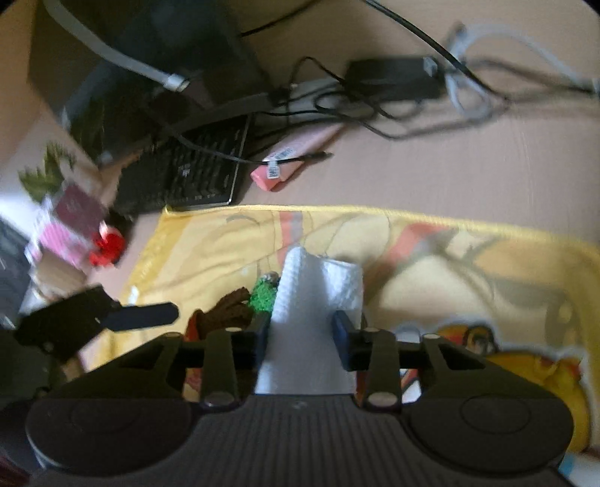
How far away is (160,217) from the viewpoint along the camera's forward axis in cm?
40.3

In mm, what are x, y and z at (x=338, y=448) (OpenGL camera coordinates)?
(7, -35, -41)

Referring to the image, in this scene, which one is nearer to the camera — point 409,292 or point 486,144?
point 409,292

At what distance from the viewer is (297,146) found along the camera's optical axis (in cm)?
28.6

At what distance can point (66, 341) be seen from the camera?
0.13 m

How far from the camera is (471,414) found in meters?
0.04

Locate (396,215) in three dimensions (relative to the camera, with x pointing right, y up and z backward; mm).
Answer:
(76, 29, -208)

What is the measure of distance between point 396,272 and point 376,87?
21.2cm

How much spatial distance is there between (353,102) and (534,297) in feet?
0.88

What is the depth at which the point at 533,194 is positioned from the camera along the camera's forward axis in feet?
0.52

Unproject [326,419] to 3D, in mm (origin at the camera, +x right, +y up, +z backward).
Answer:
(5, -34, -49)

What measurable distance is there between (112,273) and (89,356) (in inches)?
6.38

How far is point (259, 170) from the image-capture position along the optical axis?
284mm

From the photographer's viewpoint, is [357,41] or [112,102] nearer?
[357,41]

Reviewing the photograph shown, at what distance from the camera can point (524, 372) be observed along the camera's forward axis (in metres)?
0.11

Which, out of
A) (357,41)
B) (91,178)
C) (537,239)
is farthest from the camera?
(91,178)

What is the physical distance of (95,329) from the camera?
0.15m

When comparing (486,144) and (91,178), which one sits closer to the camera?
(486,144)

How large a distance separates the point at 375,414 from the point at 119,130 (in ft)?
1.80

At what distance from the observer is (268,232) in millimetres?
270

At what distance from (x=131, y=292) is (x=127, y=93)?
28.9 centimetres

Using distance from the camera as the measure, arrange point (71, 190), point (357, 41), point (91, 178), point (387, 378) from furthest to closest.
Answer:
point (91, 178)
point (71, 190)
point (357, 41)
point (387, 378)

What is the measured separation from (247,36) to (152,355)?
404 mm
